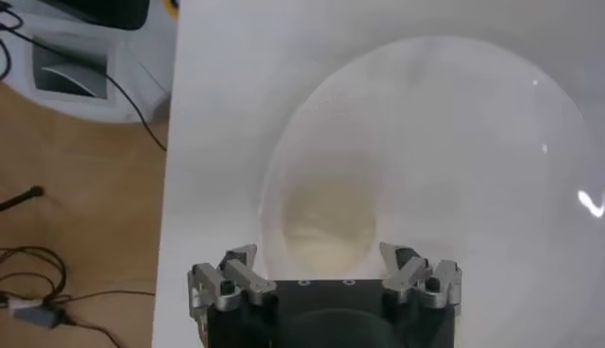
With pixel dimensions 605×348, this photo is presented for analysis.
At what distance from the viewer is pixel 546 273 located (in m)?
0.297

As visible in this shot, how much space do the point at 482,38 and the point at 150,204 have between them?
97.0 cm

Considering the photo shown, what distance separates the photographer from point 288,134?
10.24 inches

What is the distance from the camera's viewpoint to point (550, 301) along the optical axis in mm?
300

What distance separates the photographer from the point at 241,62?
269 mm

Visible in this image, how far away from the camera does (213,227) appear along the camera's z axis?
0.276 metres

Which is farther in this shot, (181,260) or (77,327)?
(77,327)

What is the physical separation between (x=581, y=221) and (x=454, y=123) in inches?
6.31

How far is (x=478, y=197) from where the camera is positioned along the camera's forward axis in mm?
287

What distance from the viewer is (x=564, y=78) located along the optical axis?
0.951 ft

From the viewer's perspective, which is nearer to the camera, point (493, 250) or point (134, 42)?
point (493, 250)

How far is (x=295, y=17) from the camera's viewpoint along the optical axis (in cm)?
26.9

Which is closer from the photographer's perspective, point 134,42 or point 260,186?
point 260,186

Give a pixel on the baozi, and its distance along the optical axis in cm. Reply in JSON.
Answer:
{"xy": [326, 221], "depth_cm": 27.5}

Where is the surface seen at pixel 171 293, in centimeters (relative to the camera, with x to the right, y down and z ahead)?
(-12.0, 10.2, 27.8)

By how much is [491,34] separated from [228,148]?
260mm

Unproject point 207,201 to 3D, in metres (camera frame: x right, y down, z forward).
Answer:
(-0.086, 0.019, 0.275)

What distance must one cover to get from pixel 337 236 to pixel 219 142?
132mm
